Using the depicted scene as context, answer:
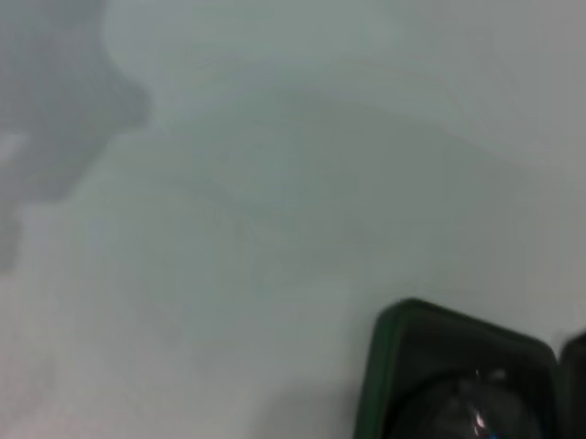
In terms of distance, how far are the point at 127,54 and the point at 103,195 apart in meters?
0.053

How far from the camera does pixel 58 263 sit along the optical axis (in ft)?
0.818

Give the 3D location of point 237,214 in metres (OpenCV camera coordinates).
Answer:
(-0.019, -0.002, 0.275)

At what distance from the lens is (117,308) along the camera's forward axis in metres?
0.252

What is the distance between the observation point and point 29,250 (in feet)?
0.811

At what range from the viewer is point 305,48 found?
302 mm

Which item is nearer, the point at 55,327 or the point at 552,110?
the point at 55,327

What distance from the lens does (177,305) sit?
25.9cm

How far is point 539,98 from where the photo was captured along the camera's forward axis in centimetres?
34.1

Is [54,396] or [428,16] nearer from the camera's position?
[54,396]

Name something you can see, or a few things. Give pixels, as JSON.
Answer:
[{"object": "case", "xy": [377, 406]}]

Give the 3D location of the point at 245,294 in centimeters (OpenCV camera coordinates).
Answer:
(-1.6, 2.5, 26.8)

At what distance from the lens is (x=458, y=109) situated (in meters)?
0.322

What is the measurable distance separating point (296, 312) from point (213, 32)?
0.352ft

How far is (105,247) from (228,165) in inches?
2.07

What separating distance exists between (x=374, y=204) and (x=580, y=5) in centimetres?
15.9

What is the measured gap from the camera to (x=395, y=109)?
1.018 feet
